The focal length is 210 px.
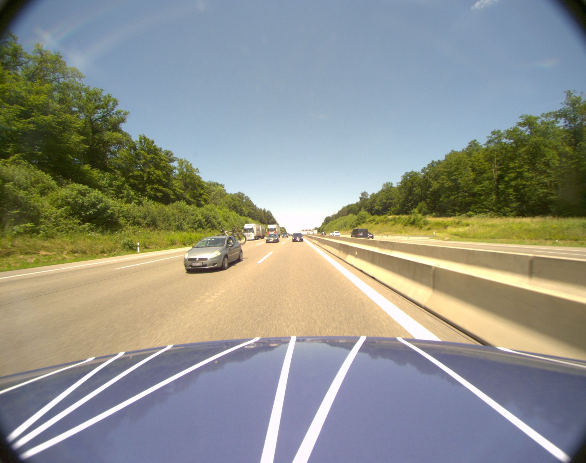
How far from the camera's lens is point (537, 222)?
28809 mm

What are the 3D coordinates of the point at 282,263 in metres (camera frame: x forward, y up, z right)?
(10.72, -1.57, -0.59)

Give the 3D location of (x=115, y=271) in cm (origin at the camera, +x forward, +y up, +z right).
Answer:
(1051, -192, -913)

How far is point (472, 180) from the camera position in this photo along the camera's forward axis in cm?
5402

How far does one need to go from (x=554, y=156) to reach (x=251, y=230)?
66427mm

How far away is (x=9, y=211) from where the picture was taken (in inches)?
610

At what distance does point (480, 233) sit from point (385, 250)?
107 feet

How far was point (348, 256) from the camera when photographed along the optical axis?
32.4 ft

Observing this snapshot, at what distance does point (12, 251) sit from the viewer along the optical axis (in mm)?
14010

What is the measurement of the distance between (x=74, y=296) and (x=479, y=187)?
69.3 m

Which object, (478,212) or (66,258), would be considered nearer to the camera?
(66,258)

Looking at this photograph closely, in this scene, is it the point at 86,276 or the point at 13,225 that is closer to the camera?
the point at 86,276

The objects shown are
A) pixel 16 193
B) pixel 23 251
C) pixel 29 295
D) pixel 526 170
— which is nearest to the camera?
pixel 29 295

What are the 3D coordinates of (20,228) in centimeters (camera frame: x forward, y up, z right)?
(1556, 43, -2073)

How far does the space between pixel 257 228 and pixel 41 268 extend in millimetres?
40085

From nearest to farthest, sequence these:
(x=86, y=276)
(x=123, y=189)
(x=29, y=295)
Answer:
(x=29, y=295)
(x=86, y=276)
(x=123, y=189)

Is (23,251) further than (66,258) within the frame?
No

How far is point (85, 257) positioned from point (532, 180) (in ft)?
230

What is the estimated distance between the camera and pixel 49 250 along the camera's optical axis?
1591 centimetres

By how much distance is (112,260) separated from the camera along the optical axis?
15971 mm

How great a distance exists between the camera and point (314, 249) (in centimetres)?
1843

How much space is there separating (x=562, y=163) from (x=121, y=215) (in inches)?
2648

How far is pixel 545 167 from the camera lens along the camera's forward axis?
4356 cm
